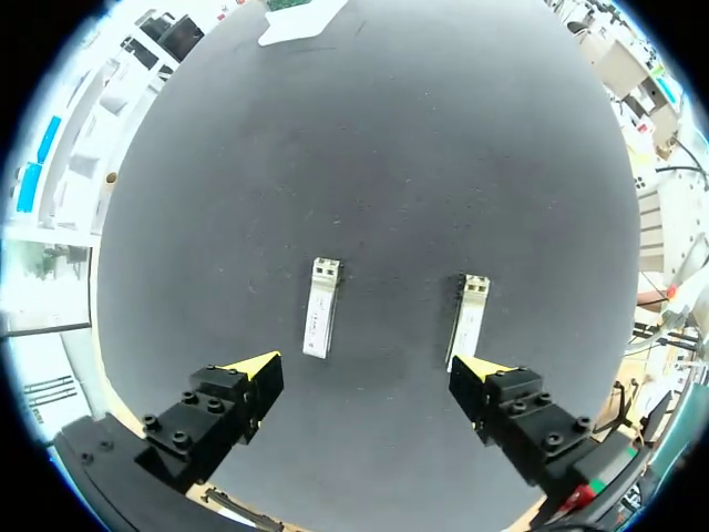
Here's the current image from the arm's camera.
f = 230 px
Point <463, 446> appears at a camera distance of 0.11 m.
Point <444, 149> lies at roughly 0.13 m from the camera.
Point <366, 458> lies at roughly 0.12 m from the camera.
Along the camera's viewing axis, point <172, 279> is 0.14 m out.
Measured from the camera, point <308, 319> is 0.13 m away.
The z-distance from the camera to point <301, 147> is 0.14 m.
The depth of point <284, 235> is 0.13 m.
